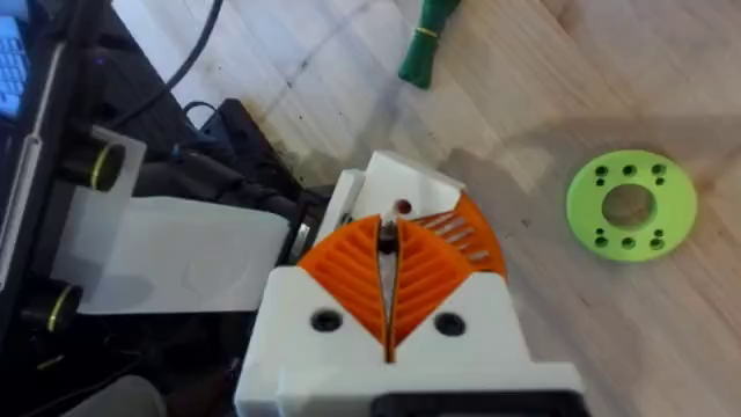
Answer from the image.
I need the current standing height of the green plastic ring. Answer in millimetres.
22
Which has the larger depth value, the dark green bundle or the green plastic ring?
dark green bundle
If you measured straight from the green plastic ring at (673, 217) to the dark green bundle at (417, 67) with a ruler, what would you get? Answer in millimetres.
236
